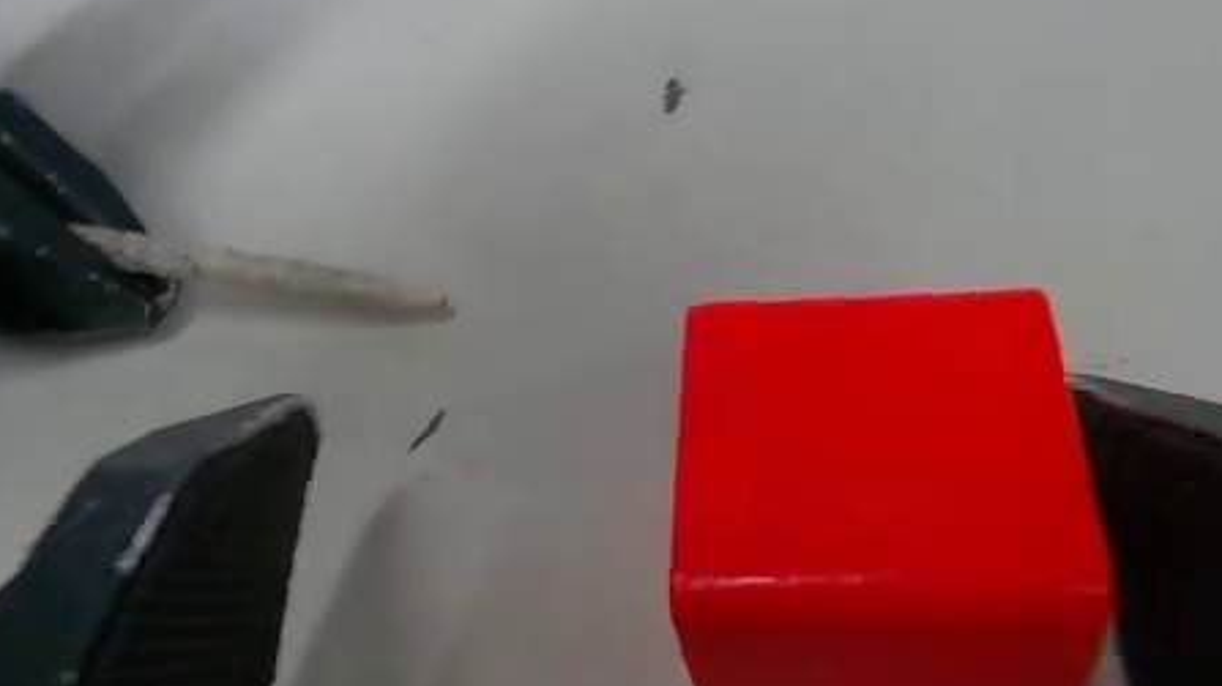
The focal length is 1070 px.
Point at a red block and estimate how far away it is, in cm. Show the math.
Location: (884, 517)
Opposite edges: (673, 524), (1103, 524)
Span in the image = 1103 - 673 = 430 px
Real span ≈ 2.9 cm
Distance from the camera = focal length * real span / span in the image = 1070 * 2.9 / 430 = 7.2 cm
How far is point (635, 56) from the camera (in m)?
0.158
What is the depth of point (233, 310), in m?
0.138
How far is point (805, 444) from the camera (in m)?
0.081
